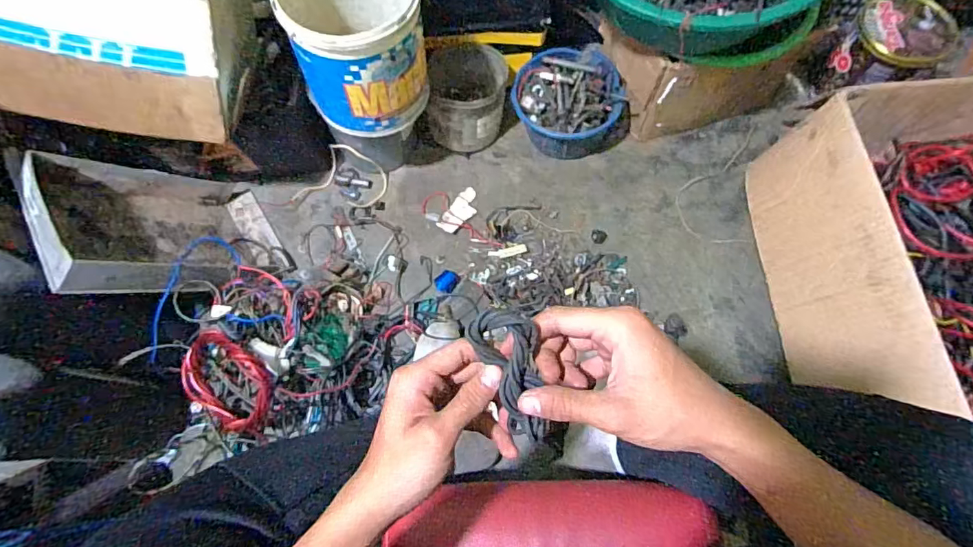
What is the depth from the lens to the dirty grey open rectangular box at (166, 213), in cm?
76.3
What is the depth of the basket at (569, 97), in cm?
90.0
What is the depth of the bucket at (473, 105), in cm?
88.5
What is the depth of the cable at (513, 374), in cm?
32.2
